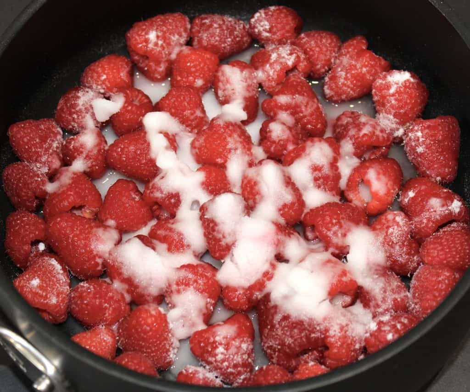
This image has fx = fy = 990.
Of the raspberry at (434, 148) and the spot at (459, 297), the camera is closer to the spot at (459, 297).
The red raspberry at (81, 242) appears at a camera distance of 352 mm.
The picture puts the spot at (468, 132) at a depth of 370 mm.
